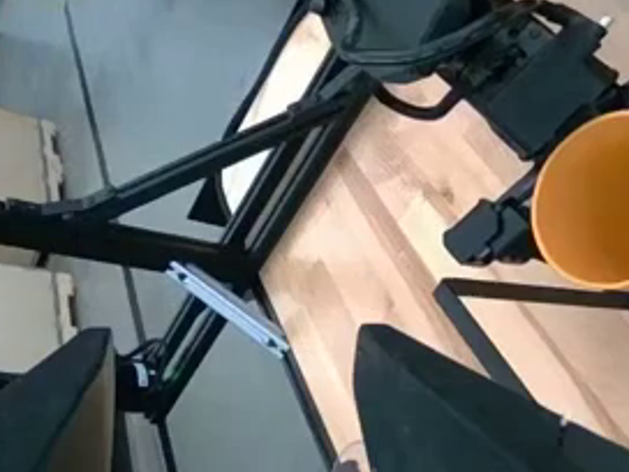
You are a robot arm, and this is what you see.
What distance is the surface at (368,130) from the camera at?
74 centimeters
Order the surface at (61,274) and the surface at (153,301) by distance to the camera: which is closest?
The surface at (153,301)
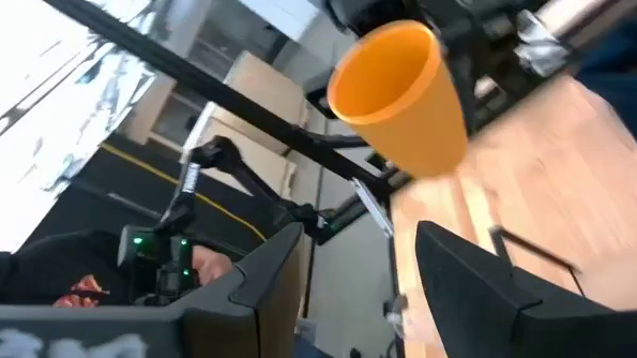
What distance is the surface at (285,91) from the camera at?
452 centimeters
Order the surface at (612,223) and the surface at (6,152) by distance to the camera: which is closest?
The surface at (612,223)
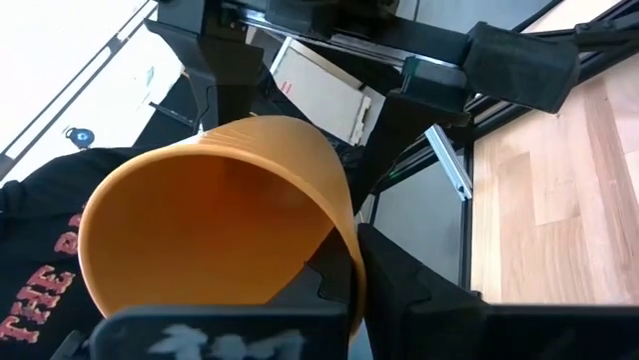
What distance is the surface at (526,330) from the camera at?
3 centimeters
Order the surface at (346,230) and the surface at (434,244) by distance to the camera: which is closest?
The surface at (346,230)
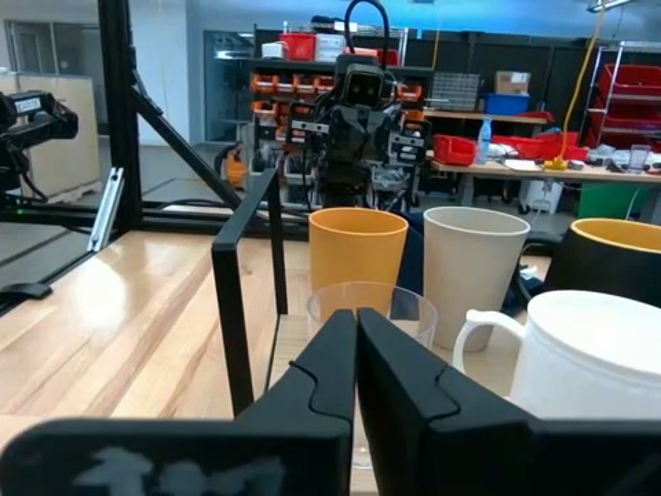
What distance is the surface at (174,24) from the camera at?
478 centimeters
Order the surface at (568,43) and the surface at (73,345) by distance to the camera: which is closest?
The surface at (73,345)
